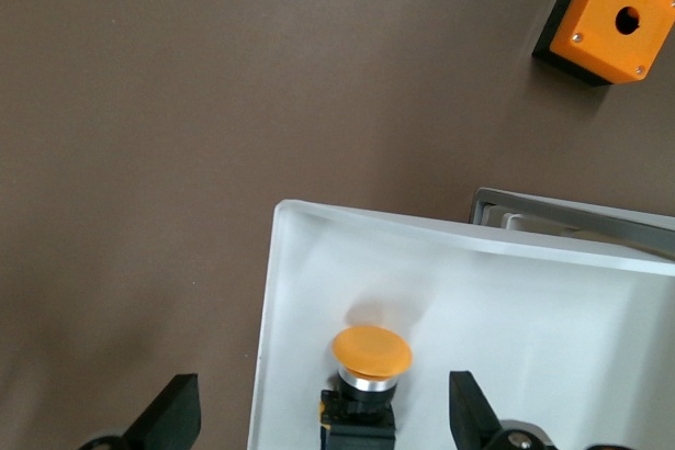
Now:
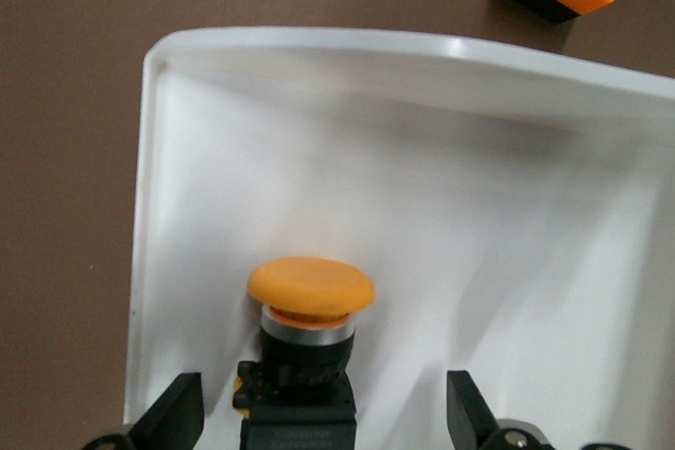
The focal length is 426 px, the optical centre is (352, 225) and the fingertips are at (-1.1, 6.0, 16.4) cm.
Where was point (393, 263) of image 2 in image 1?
[427, 330]
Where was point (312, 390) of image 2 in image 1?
[369, 416]
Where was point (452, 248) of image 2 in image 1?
[469, 321]
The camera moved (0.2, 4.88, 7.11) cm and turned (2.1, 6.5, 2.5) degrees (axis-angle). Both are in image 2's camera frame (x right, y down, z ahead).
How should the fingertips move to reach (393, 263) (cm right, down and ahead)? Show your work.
Same point in image 1: (427, 330)
Lens distortion: small
With the camera's turn undone = (427, 330) rotated by (-2.1, -6.5, -2.5) degrees = (383, 343)
Parallax in y = 343 - 263 = 80 px
Pixels from centre = 343 - 225 = 118 px
Depth = (focal length * move down - pixels from centre * move ahead) / parallax = (426 * 4.88 - 118 * 7.11) / 80 = (2078.88 - 838.98) / 80 = 1239.9 / 80 = 15.5 cm
Right of the camera = (x - centre x) * depth / focal length = (393 - 352) * 15.5 / 426 = 1.5 cm
Down from the camera = (y - centre y) * depth / focal length = (263 - 225) * 15.5 / 426 = 1.4 cm
From the fingertips = (right, down, depth) - fingertips = (1.5, 1.4, 15.5) - (-1.1, 6.0, 16.4) = (2.6, -4.6, -0.9) cm
Would the fingertips close on that exact spot? no
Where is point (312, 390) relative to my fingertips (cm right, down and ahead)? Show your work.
Same point in image 1: (369, 416)
Lens distortion: small
With the camera's turn undone = (369, 416) rotated by (-2.1, -6.5, -2.5) degrees = (329, 435)
Parallax in y = 435 - 390 = 45 px
Pixels from centre = 435 - 225 = 210 px
Depth = (focal length * move down - pixels from centre * move ahead) / parallax = (426 * 4.88 - 210 * 7.11) / 45 = (2078.88 - 1493.1) / 45 = 585.78 / 45 = 13.0 cm
Right of the camera = (x - centre x) * depth / focal length = (312 - 352) * 13.0 / 426 = -1.2 cm
Down from the camera = (y - centre y) * depth / focal length = (390 - 225) * 13.0 / 426 = 5.0 cm
From the fingertips = (right, down, depth) - fingertips = (-1.2, 5.0, 13.0) - (-1.1, 6.0, 16.4) = (-0.1, -1.0, -3.4) cm
Would the fingertips close on that exact spot? maybe
